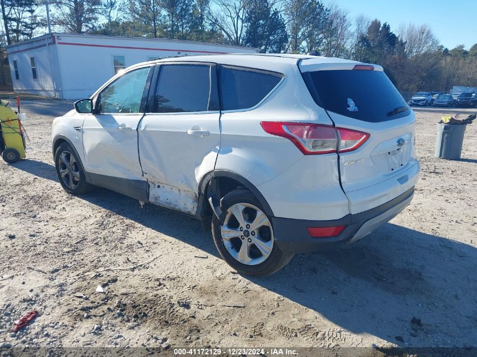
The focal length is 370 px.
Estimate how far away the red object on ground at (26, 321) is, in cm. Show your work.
Edges: (12, 331), (36, 310)
Actual size ≈ 24.8 cm
Size in the image = √((36 − 12)² + (331 − 310)²) = 32 px
Distance = focal length × actual size / size in the image = 370 × 24.8 / 32 = 286.8 cm
